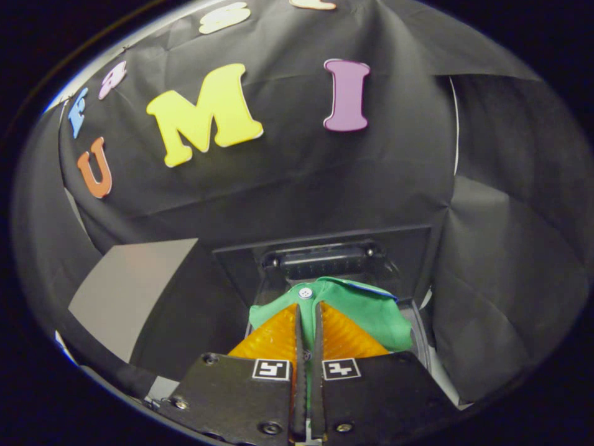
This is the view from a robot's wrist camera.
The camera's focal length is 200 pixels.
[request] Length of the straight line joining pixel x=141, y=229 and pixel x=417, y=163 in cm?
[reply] Straight-line distance, pixel x=141, y=229 to pixel x=417, y=163: 117.1 centimetres.
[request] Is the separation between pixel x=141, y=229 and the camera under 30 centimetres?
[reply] no
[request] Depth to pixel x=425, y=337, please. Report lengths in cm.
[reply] The camera depth at pixel x=425, y=337 is 26.1 centimetres.
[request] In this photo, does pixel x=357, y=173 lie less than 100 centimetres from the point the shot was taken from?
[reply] yes
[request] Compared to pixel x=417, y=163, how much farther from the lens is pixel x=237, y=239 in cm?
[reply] From the camera, pixel x=237, y=239 is more distant than pixel x=417, y=163 by 22.0 centimetres.
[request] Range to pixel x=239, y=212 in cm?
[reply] The distance from the camera to pixel x=239, y=212 comes out to 69.5 centimetres.
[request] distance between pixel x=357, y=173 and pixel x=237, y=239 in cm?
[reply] The actual distance between pixel x=357, y=173 and pixel x=237, y=239 is close to 52.6 centimetres.
